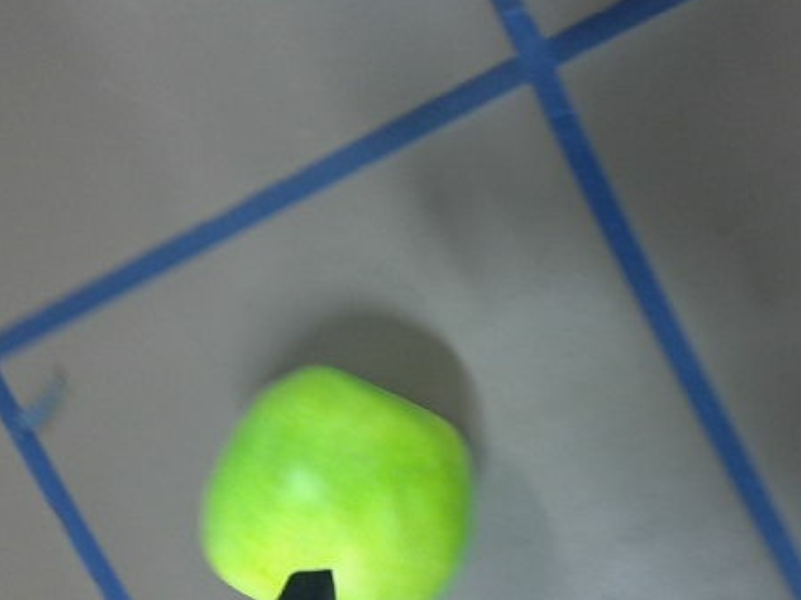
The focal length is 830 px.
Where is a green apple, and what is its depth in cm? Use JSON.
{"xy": [338, 476], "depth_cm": 23.9}
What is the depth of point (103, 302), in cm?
27.8
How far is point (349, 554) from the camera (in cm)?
23.8
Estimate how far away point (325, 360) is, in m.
0.274
